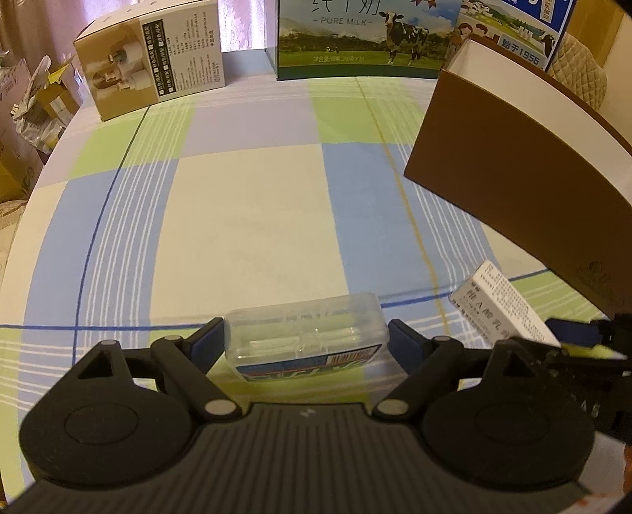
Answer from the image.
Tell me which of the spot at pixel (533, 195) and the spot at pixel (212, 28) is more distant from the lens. The spot at pixel (212, 28) is the farther one.
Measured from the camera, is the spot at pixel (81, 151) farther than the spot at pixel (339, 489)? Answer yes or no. yes
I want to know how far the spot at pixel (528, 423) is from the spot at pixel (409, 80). 47.9 cm or so.
